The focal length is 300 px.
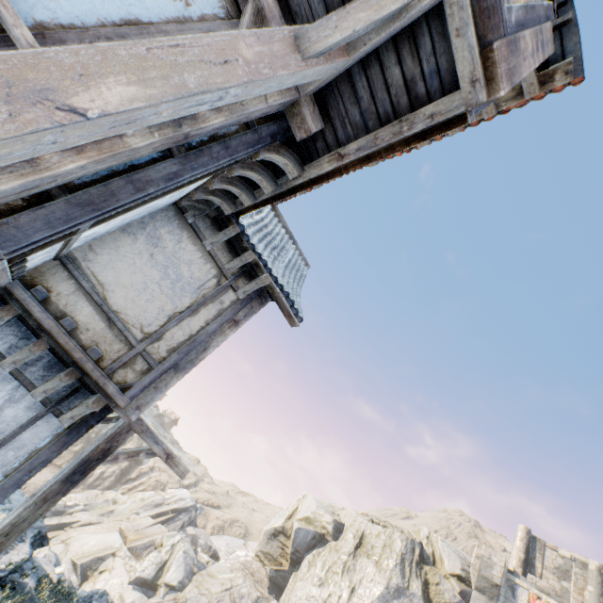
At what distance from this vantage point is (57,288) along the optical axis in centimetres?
381

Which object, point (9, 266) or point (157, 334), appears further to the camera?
point (157, 334)

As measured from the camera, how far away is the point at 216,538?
39969mm

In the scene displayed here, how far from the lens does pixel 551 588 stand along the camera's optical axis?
68.2ft

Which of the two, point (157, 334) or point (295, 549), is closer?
point (157, 334)

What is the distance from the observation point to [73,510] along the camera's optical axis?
31859 mm

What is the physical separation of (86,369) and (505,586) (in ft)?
103

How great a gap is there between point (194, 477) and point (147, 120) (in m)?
72.2

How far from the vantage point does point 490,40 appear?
2.09 m

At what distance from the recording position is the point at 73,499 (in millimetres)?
33875

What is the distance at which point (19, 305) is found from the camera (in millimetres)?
3604

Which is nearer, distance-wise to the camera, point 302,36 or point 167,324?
point 302,36

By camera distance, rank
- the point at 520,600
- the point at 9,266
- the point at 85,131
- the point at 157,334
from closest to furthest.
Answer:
the point at 85,131, the point at 9,266, the point at 157,334, the point at 520,600

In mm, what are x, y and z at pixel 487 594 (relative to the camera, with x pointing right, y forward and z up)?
(13183, 21359, -20792)

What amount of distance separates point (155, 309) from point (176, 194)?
1753mm

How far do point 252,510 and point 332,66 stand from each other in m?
80.0

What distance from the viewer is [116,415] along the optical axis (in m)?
6.82

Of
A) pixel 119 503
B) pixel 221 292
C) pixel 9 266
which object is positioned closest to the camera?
pixel 9 266

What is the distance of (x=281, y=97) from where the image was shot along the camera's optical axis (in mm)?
2729

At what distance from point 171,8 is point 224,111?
3.32ft

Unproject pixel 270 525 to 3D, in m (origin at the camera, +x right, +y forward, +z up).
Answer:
(-3.42, 33.62, -24.96)

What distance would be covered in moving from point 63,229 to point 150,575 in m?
36.2

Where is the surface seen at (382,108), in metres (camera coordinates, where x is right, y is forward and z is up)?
(0.73, 2.71, 1.73)
